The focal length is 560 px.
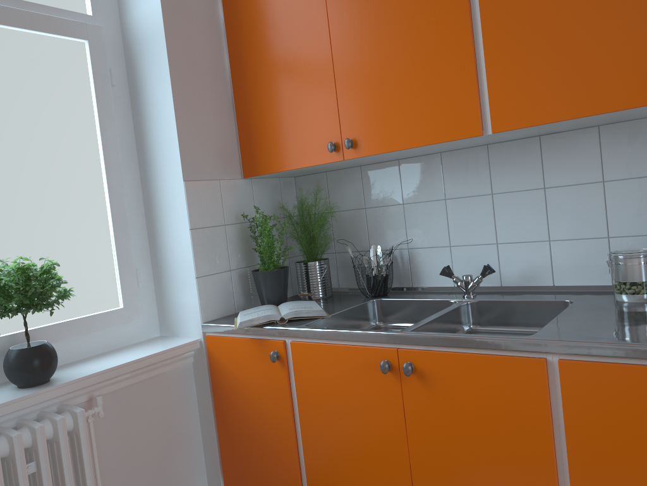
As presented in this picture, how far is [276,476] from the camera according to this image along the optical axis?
1996 mm

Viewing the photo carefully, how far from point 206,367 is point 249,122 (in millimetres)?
998

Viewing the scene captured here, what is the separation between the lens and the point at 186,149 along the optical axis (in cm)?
216

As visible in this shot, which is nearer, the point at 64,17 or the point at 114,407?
the point at 114,407

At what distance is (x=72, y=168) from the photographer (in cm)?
206

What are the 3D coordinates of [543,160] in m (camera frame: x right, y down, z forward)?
(0.83, -0.27, 1.96)

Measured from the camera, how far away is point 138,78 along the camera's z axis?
2234 millimetres

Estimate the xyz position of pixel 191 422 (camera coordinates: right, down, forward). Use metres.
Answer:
(-0.45, 0.73, 2.19)

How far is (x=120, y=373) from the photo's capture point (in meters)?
1.90

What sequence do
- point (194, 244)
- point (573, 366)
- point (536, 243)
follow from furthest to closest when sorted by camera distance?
point (194, 244)
point (536, 243)
point (573, 366)

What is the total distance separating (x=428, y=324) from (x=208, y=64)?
4.44 ft

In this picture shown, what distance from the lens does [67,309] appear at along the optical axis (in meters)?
2.01

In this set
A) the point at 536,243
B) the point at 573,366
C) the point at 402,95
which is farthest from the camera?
the point at 536,243

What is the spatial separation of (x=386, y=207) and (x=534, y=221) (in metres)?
0.61

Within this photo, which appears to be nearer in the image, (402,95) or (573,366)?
(573,366)

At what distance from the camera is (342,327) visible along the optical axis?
2.07m

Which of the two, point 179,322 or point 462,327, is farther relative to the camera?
point 179,322

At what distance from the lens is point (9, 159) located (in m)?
1.88

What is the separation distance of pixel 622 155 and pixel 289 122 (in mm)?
1163

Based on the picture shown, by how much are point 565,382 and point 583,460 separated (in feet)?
0.62

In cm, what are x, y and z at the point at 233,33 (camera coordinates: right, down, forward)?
(-30, -84, 231)

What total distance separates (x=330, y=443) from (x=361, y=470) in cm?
13

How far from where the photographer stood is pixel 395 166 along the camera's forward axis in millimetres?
2324
